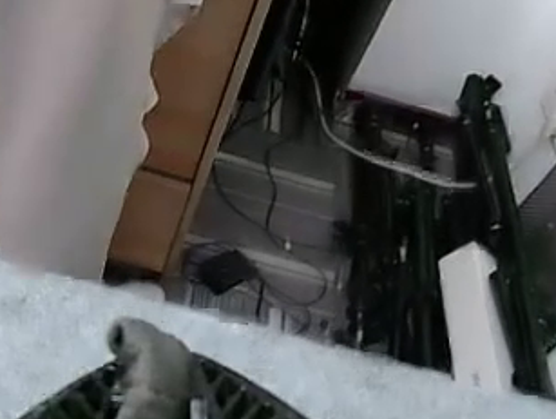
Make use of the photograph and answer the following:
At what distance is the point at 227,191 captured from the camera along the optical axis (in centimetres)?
123.0

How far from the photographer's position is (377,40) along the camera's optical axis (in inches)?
50.18

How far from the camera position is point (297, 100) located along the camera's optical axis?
140.9 cm

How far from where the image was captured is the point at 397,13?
1239mm

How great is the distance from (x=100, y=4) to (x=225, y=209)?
0.633 metres

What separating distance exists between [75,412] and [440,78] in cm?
124.6

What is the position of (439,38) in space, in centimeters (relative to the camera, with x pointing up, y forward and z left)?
(25.0, 125.8, -23.6)

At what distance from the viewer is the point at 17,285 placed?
0.321 m

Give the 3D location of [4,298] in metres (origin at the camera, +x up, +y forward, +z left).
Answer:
(-0.035, 0.316, 0.108)

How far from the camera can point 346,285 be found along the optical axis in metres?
1.160

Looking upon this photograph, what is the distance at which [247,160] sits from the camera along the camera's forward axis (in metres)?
1.286

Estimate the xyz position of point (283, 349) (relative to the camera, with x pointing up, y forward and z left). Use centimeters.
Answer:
(-5.7, 33.7, -0.2)

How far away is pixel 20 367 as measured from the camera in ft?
0.977

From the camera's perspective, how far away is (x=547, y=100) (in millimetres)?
1157
